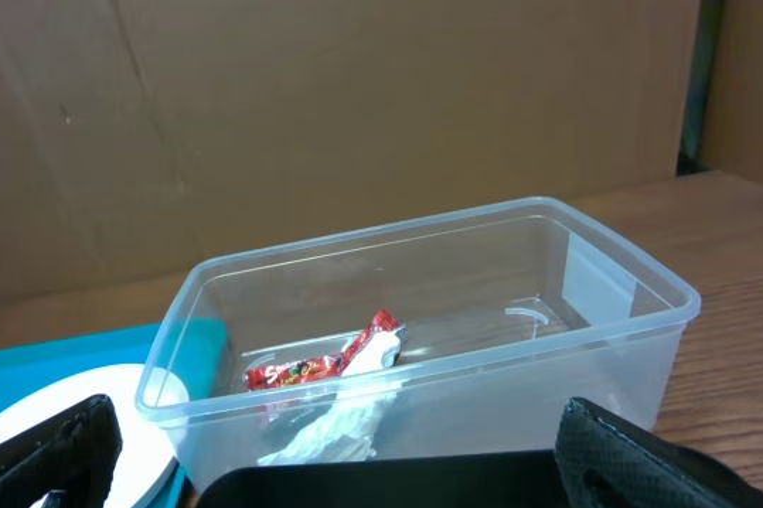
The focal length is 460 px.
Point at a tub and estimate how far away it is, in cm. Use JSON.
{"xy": [453, 326], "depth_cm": 41.3}
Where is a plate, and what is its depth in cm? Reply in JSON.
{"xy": [102, 382], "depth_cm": 39.5}
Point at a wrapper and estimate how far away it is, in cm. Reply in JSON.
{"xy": [327, 360], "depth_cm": 36.7}
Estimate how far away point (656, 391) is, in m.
0.264
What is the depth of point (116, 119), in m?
0.546
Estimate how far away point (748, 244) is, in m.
0.442
